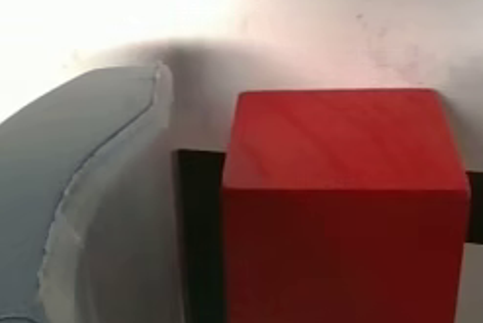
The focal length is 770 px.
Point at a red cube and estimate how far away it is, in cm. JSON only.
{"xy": [345, 181], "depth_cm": 12.3}
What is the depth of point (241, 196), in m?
0.124
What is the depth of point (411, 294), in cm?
12.7
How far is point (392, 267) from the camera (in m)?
0.125
